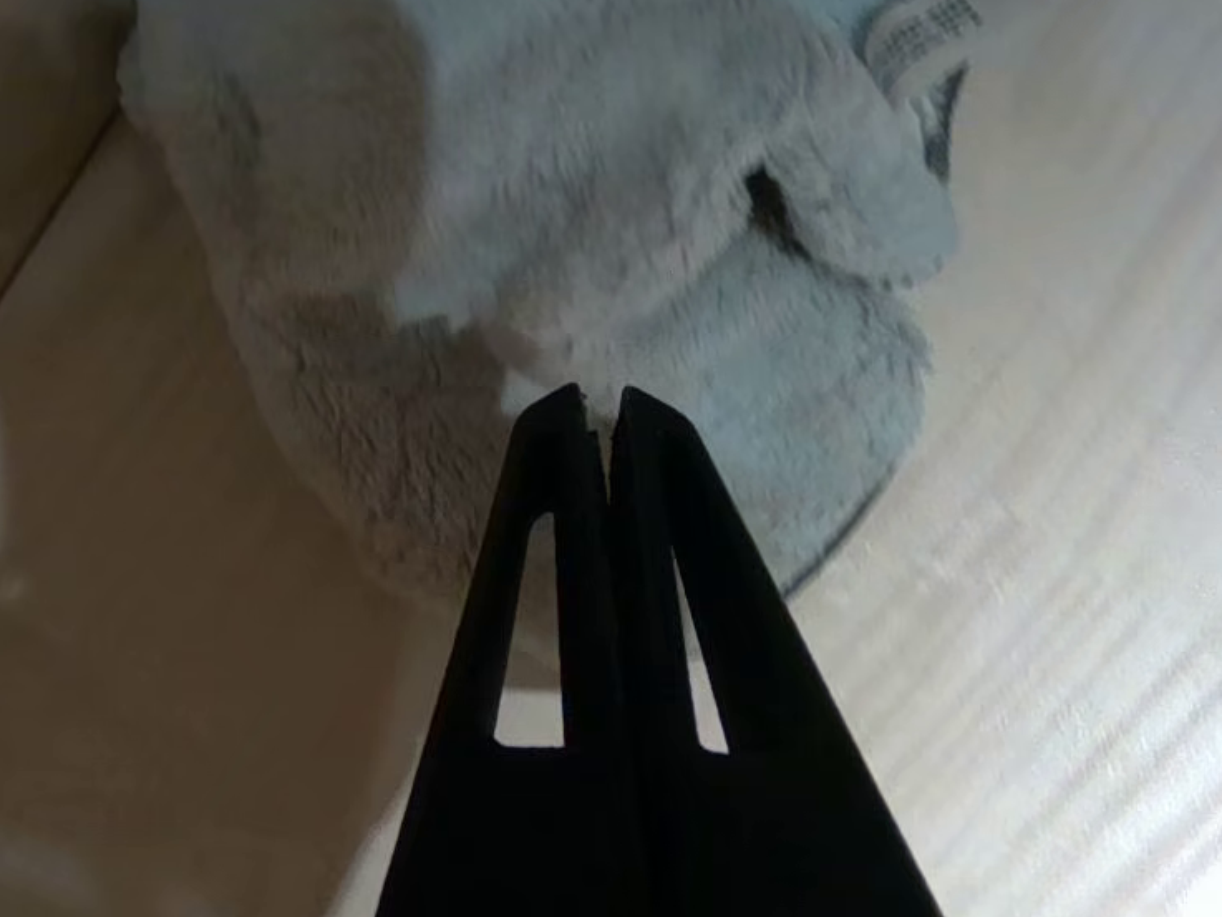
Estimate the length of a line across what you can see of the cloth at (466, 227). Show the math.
Actual span ≈ 11.7 cm
Edge pixels: (196, 227), (954, 227)
Span in the image = 954 − 196 = 758 px
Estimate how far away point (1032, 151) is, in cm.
20.0
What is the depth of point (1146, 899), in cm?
21.6
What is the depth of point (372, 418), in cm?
17.1
